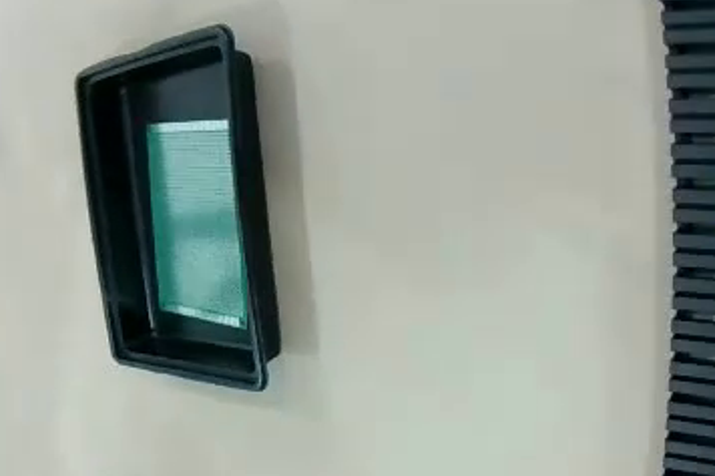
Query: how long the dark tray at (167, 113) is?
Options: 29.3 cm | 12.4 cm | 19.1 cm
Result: 19.1 cm
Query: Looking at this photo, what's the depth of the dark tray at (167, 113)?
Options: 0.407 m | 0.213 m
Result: 0.407 m
